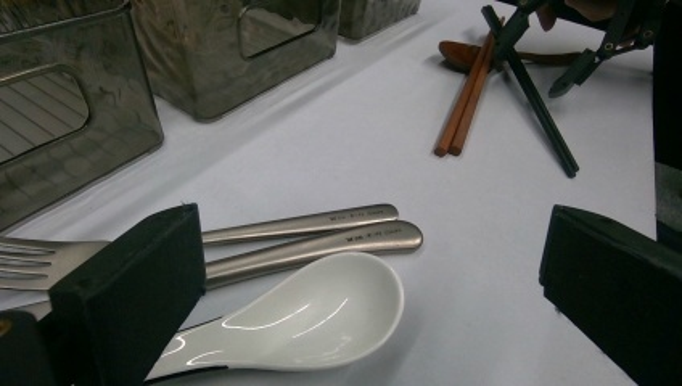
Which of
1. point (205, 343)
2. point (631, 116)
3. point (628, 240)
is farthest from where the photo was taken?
point (631, 116)

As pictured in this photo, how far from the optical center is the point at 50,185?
0.160 metres

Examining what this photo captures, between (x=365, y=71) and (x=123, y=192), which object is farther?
(x=365, y=71)

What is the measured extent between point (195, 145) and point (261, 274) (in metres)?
0.099

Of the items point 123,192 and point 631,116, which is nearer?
point 123,192

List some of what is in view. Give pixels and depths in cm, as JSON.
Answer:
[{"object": "glossy white ceramic soup spoon", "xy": [322, 317], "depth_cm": 13.5}, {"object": "steel fork", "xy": [49, 261], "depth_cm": 14.4}]

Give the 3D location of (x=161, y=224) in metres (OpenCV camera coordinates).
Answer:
(-0.037, 0.006, 0.072)

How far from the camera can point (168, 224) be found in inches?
2.82

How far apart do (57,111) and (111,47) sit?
0.118ft

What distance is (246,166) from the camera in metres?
0.202

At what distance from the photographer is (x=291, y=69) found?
266 millimetres

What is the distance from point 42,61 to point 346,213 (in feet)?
0.464

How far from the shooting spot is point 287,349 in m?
0.126

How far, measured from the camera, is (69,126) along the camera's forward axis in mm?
153

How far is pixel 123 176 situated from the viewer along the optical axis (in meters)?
0.185

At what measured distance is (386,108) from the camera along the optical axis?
0.861ft

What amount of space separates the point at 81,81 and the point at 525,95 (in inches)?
11.88

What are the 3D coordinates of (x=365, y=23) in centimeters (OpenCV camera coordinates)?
(2.3, -16.0, 32.7)
